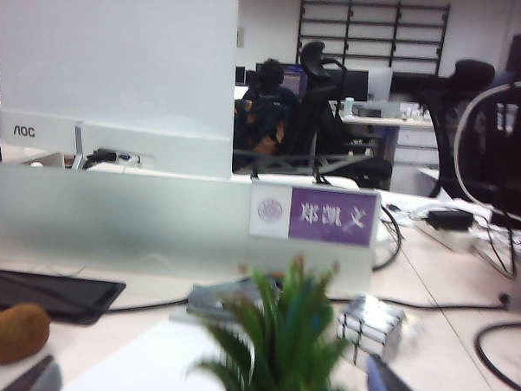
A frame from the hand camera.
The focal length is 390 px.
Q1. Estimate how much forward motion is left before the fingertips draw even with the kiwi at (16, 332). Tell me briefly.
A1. 22.2 cm.

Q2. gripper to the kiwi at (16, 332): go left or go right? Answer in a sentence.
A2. The answer is left.

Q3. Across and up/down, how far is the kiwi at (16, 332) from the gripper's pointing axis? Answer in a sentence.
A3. Move 24.5 cm left and 25.4 cm down.

